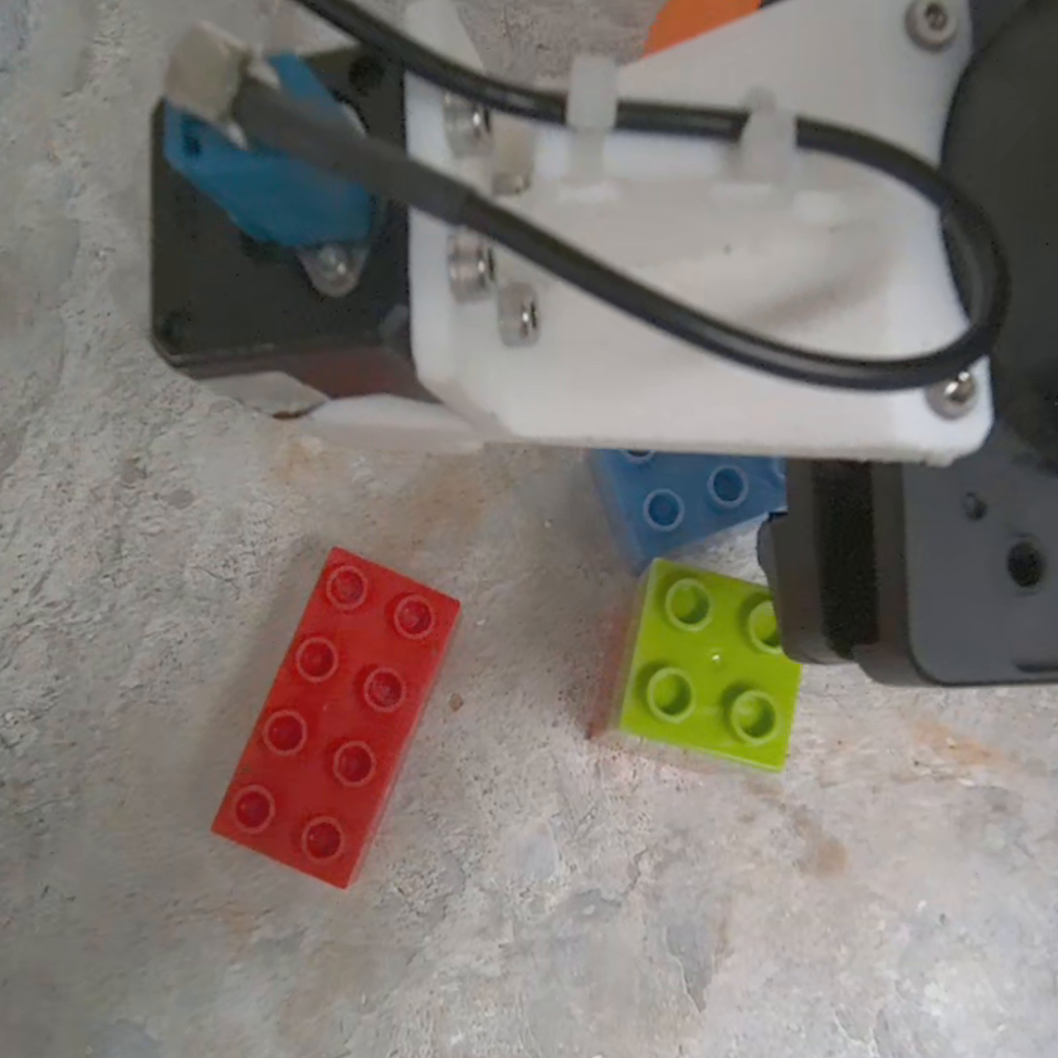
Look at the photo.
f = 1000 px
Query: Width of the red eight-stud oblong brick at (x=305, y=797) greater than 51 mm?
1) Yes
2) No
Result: 2
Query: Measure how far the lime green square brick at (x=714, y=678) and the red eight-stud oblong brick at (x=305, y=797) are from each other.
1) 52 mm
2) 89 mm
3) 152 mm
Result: 2
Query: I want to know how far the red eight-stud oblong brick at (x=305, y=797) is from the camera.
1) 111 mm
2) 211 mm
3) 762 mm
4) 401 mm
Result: 2
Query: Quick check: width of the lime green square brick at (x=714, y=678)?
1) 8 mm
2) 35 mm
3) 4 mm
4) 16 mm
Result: 2
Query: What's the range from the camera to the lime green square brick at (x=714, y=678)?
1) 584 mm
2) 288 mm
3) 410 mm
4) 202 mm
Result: 4
